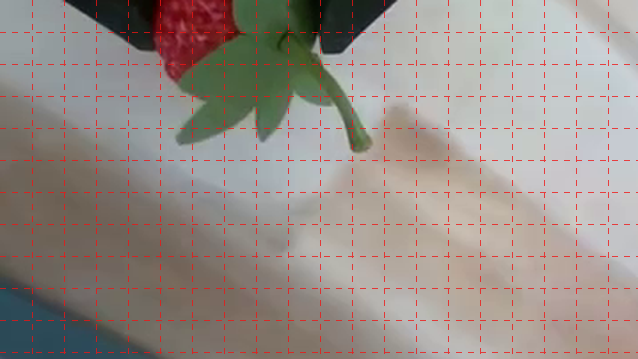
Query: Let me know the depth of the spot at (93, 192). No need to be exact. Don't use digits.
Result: Twelve centimetres.
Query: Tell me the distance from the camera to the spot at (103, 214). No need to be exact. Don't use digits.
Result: Twelve centimetres.
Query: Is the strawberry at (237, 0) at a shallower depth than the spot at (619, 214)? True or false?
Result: True.
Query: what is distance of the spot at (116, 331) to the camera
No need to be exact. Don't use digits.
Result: Thirteen centimetres.
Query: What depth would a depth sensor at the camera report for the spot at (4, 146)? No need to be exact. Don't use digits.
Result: Twelve centimetres.
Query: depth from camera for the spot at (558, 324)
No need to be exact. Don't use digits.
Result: Sixteen centimetres.
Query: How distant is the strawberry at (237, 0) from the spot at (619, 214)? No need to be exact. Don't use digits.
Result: Twelve centimetres.
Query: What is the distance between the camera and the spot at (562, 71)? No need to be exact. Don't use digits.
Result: Fourteen centimetres.
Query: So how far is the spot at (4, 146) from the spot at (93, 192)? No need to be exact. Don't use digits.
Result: Two centimetres.
